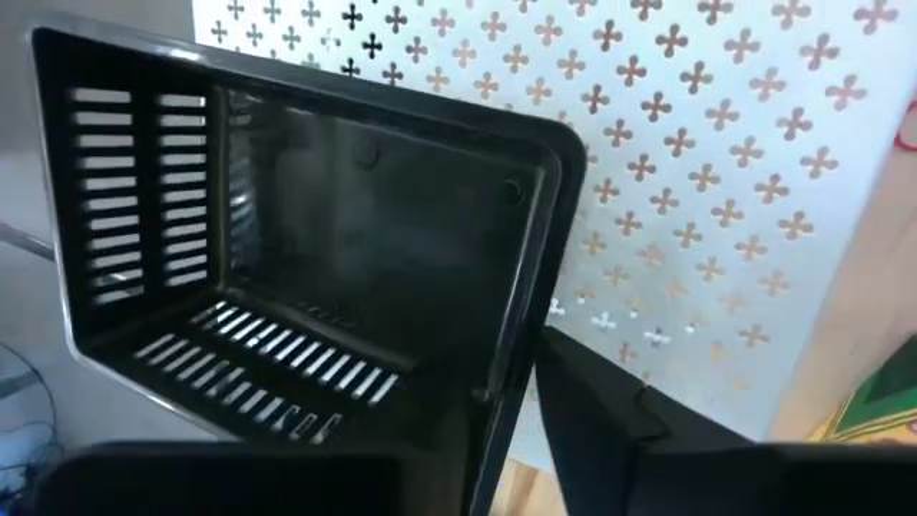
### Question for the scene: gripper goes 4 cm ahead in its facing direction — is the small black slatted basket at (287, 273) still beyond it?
Yes.

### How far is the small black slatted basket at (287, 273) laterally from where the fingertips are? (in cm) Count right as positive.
-7.7

